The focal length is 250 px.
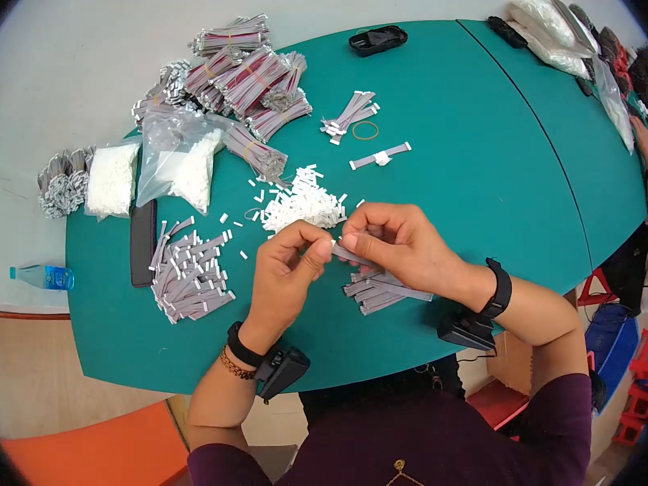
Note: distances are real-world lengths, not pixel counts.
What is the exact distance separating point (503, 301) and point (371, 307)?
0.512 ft

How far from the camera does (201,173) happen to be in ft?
1.066

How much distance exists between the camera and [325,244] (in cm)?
23.2

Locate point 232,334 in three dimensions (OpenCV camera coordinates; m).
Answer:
(-0.102, 0.104, 0.254)

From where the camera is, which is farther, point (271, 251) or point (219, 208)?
point (219, 208)

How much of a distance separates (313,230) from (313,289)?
3.79 inches

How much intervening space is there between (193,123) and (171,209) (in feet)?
0.499

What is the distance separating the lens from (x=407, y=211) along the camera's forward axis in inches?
8.19

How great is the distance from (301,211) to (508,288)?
0.263 meters

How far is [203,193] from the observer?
1.115 feet

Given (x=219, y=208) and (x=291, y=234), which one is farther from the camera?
(x=219, y=208)

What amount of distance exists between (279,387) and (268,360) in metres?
0.039

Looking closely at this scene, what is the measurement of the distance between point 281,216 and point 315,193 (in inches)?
2.13

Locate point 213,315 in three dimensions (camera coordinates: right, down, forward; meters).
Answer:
(-0.164, 0.109, 0.333)

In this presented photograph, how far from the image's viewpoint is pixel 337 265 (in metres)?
0.310

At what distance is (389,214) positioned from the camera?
0.211m

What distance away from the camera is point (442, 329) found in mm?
233

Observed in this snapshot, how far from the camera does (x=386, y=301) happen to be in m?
0.291

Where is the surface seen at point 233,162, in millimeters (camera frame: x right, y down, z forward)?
(-144, -128, 361)

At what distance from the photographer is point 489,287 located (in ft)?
0.674
